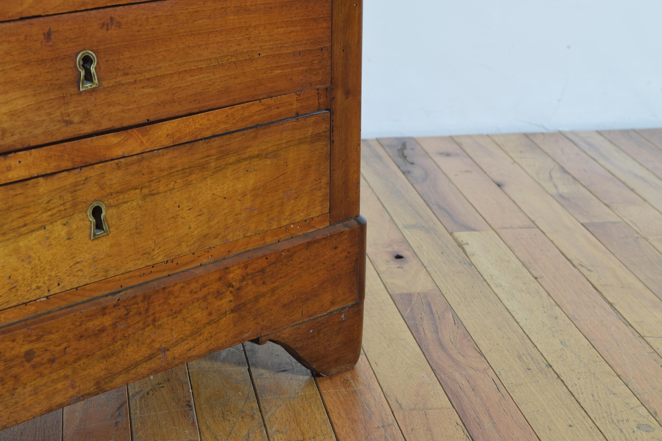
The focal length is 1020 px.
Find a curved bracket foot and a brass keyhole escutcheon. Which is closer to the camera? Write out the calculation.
Curved bracket foot: at (323, 340), depth ≈ 125.7 cm
Brass keyhole escutcheon: at (87, 69), depth ≈ 98.8 cm
Comparison: 98.8 < 125.7
Closer to the camera: brass keyhole escutcheon
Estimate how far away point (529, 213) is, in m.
1.735
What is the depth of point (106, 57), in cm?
99.0
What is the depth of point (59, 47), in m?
0.965
